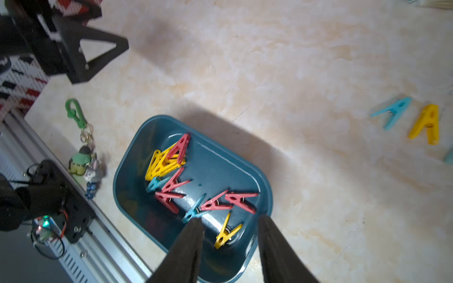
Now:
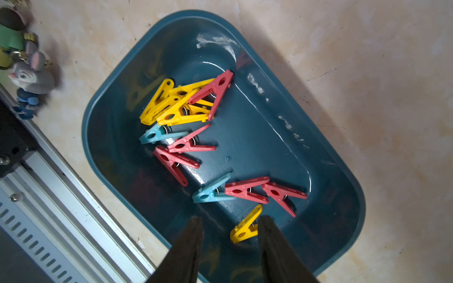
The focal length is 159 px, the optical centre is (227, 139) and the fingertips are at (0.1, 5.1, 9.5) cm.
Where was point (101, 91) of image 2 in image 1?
[120, 166]
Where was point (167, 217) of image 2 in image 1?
[168, 237]
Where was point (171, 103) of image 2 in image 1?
[158, 162]
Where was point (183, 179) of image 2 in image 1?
[174, 209]
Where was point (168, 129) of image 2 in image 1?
[160, 178]
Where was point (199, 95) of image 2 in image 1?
[171, 152]
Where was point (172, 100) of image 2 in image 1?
[158, 160]
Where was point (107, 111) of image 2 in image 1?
[125, 176]
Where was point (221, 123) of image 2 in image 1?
[191, 165]
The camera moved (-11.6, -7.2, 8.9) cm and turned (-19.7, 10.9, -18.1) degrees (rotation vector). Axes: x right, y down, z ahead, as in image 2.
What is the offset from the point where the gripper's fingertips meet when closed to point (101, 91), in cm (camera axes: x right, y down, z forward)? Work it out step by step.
In image 1: (120, 166)
Lens distortion: small
With the camera's turn undone = (120, 166) rotated by (19.7, -10.9, 18.1) degrees = (69, 63)
Parallax in x = 69 - 101 = -32 px
Pixels from centre = 69 - 227 = -158 px
Depth = (focal length * move right - pixels from centre * move ahead) / parallax = (159 * (-11.6) - (-158) * 8.9) / (-32) = (-1844.4 - (-1406.2)) / (-32) = -438.2 / (-32) = 13.7 cm
Right of the camera ~ -10.9 cm
Down from the camera ~ -3.9 cm
Offset = (right, down, depth) - fingertips = (-10.9, -3.9, 13.7) - (0.1, 5.1, 9.5) = (-11.0, -9.0, 4.2) cm
Between the fingers? no
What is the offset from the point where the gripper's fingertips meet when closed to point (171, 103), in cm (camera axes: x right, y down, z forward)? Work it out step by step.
In image 1: (158, 162)
Lens distortion: small
With the camera's turn undone = (158, 162) rotated by (19.7, -10.9, 18.1) degrees = (120, 75)
Parallax in x = 120 - 171 = -51 px
Pixels from centre = 120 - 227 = -107 px
Depth = (focal length * move right - pixels from centre * move ahead) / parallax = (159 * (-11.6) - (-107) * 8.9) / (-51) = (-1844.4 - (-952.3)) / (-51) = -892.1 / (-51) = 17.5 cm
Right of the camera ~ -6.1 cm
Down from the camera ~ -3.7 cm
Offset = (right, down, depth) - fingertips = (-6.1, -3.7, 17.5) - (0.1, 5.1, 9.5) = (-6.2, -8.8, 8.0) cm
Between the fingers? no
